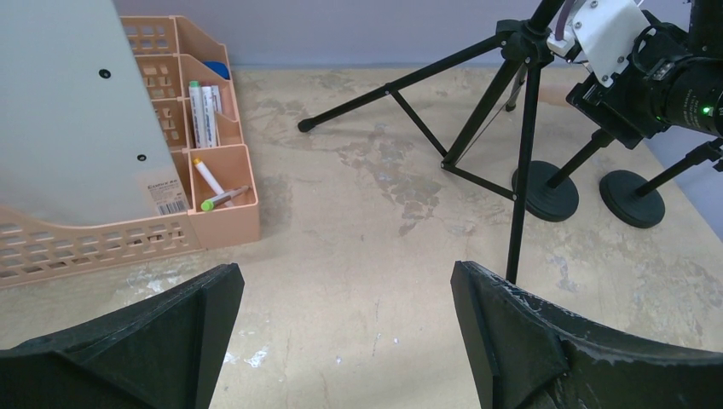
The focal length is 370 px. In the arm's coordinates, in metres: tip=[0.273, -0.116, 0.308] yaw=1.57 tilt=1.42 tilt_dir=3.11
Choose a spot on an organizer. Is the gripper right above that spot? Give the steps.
Organizer: pixel (49, 251)
Spot straight below the gripper: (305, 380)
Offset right in the image ≈ -0.257 m
Offset up in the image ≈ 0.096 m
Image right, in the arm's axes = (cos(yaw), sin(yaw)) = (cos(1.57), sin(1.57)) = (0.001, 1.000)
Image up, in the arm's axes = (-sin(yaw), cos(yaw)) = (-1.000, 0.001)
Move = offset right × image right + offset up × image up = -0.257 × (0.001, 1.000) + 0.096 × (-1.000, 0.001) = (-0.096, -0.257) m
Goal = tip + move = (0.273, -0.116) + (-0.096, -0.257) = (0.177, -0.373) m
Distance to move = √((-0.096)² + (-0.257)²) = 0.274 m
Lined up (within 0.02 m)? 0.274 ≥ 0.02, so no
